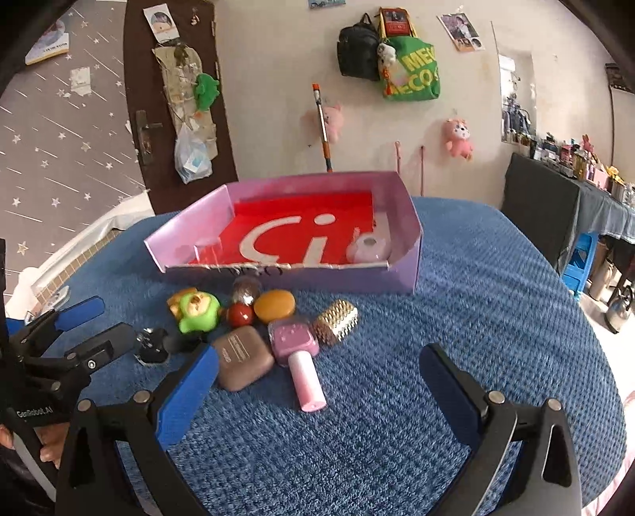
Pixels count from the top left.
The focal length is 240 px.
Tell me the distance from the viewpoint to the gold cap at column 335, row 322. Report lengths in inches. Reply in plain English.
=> The gold cap at column 335, row 322 lies at roughly 7.1 inches from the camera.
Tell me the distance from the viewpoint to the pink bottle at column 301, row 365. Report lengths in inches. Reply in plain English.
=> The pink bottle at column 301, row 365 lies at roughly 6.2 inches from the camera.
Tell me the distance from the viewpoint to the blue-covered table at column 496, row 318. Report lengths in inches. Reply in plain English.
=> The blue-covered table at column 496, row 318 lies at roughly 7.0 inches from the camera.
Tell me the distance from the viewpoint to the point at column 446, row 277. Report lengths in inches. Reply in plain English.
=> The point at column 446, row 277 lies at roughly 9.2 inches from the camera.
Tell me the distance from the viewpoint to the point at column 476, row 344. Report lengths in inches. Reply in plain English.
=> The point at column 476, row 344 lies at roughly 6.3 inches from the camera.
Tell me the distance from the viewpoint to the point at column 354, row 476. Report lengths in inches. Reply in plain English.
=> The point at column 354, row 476 lies at roughly 4.0 inches from the camera.
